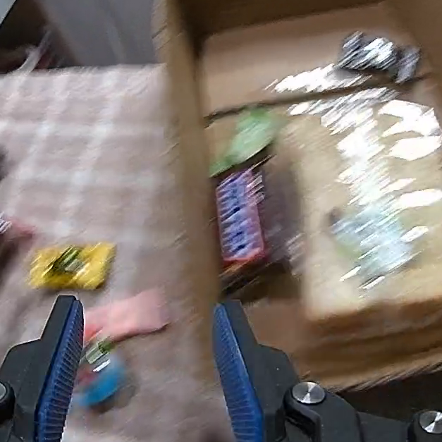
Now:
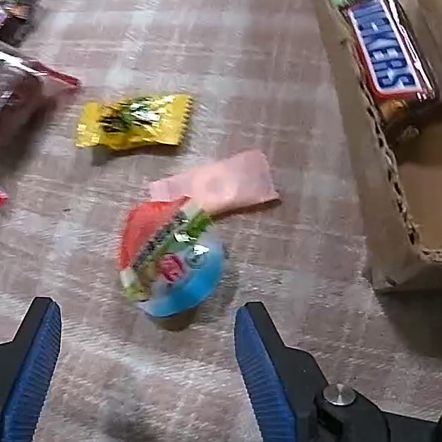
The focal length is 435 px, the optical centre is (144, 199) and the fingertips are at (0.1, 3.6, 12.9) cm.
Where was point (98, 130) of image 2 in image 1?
[46, 270]
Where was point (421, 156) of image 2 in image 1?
[270, 294]
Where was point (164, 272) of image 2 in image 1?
[85, 376]
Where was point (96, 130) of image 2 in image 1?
[45, 270]
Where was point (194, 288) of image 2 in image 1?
[103, 388]
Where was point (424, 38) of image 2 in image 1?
[274, 205]
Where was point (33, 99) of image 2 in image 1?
[1, 244]
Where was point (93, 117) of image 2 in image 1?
[43, 259]
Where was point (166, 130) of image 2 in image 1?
[94, 272]
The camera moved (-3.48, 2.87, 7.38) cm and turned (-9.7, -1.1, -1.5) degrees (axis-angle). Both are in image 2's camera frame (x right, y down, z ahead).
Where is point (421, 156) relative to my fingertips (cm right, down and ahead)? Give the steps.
Match in image 1: (270, 294)
Lens distortion: too large to triangulate
Depth by eye ≈ 13.6 cm
Right of the camera ≈ 10.2 cm
Down from the camera ≈ -1.6 cm
From the fingertips = (right, down, depth) − fingertips = (10.2, -1.6, 13.6) − (0.1, 3.6, 12.9) = (10.1, -5.2, 0.7) cm
If I closed now, would that point be between the fingertips? no
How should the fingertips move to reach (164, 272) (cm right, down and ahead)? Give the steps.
Match in image 1: (85, 376)
Lens distortion: too large to triangulate
Depth by eye ≈ 14.5 cm
Right of the camera = (x − centre x) × depth ÷ focal length = (164 − 144) × 14.5 ÷ 435 = 0.7 cm
Down from the camera = (y − centre y) × depth ÷ focal length = (272 − 199) × 14.5 ÷ 435 = 2.4 cm
From the fingertips = (right, down, depth) − fingertips = (0.7, 2.4, 14.5) − (0.1, 3.6, 12.9) = (0.6, -1.2, 1.6) cm
If I closed now, would that point be between the fingertips? no
